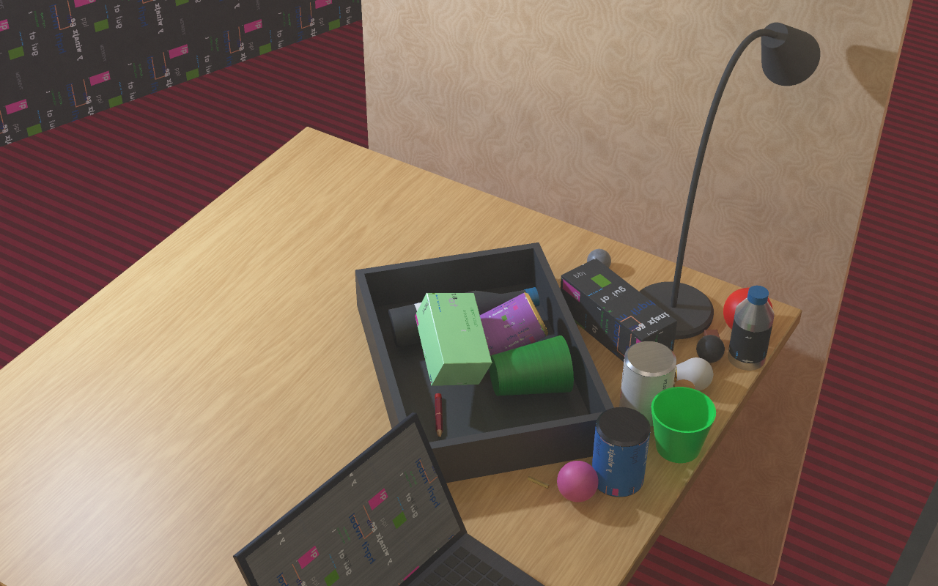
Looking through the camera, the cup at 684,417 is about 2.0 meters away.
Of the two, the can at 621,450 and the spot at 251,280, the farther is the spot at 251,280.
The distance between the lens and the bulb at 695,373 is 2.1 meters.
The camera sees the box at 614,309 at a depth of 2.1 meters.
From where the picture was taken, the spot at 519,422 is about 2.1 meters away.
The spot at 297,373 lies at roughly 2.1 meters from the camera.
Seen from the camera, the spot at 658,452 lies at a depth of 2.0 meters.
